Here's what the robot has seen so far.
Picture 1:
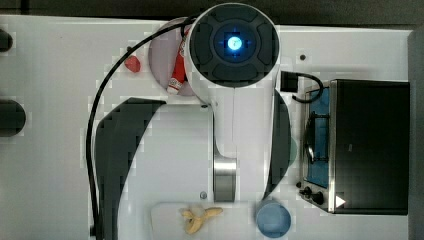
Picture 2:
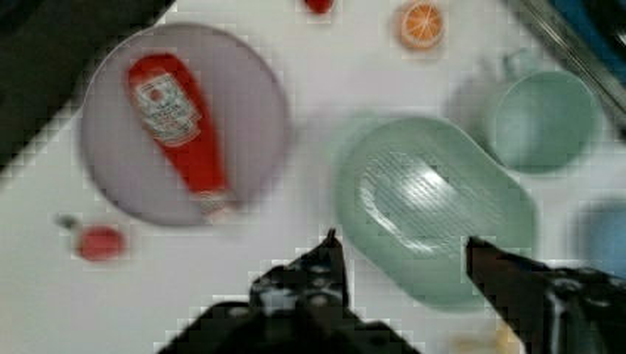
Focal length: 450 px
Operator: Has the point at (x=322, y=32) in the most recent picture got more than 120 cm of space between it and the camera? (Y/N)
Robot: N
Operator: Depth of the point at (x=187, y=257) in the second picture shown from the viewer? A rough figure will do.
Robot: 57 cm
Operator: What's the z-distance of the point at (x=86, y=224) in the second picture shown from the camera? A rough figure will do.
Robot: 57 cm
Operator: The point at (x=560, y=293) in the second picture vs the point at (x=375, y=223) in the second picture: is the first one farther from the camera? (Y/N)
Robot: N
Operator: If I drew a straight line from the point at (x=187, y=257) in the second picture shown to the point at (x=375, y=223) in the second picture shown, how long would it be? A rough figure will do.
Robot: 24 cm
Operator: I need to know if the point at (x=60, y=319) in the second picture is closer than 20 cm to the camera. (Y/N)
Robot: N
